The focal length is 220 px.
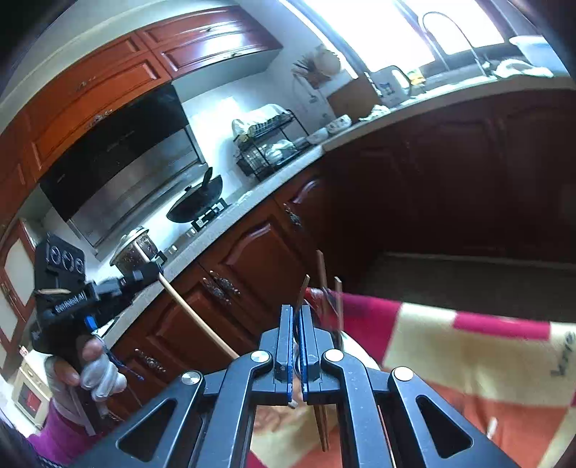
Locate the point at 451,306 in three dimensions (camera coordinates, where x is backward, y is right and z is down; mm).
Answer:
(-753, 694, 216)

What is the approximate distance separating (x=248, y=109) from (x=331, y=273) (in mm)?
1315

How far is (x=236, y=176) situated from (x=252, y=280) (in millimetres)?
820

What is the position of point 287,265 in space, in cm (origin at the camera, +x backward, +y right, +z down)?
(-95.8, -1.3, 4.0)

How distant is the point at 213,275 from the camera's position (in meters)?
0.792

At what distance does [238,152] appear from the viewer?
1.310 metres

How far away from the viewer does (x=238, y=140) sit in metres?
1.252

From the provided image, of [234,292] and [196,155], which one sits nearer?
[234,292]

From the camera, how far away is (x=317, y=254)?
1.040 metres

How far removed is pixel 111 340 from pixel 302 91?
1920 mm

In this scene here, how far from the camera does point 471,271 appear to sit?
2.574 ft

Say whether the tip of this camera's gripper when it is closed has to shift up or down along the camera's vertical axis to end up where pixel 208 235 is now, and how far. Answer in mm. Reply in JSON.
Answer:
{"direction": "up", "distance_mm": 110}

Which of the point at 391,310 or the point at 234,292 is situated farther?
the point at 234,292

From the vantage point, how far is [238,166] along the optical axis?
1369 mm

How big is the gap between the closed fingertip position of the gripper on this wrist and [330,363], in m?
0.057

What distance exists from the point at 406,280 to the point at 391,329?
83.9cm

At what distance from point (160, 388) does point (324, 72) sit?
6.464 feet

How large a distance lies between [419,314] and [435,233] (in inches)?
31.67

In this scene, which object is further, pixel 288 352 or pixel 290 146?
pixel 290 146

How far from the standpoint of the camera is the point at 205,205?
939 mm

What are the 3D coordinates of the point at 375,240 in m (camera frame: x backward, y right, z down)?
(-1.230, 0.498, -0.091)

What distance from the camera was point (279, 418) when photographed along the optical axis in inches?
13.22

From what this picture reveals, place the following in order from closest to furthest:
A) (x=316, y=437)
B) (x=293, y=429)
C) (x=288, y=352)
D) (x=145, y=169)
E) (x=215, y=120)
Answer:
(x=288, y=352), (x=316, y=437), (x=293, y=429), (x=145, y=169), (x=215, y=120)

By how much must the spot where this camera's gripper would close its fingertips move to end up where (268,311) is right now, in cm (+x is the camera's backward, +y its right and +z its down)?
(-79.0, -9.3, 19.6)

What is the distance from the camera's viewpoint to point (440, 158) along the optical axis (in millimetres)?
635

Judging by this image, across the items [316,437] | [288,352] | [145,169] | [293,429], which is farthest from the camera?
[145,169]

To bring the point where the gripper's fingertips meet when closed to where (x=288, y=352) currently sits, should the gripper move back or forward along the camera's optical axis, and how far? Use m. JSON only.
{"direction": "back", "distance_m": 0.050}
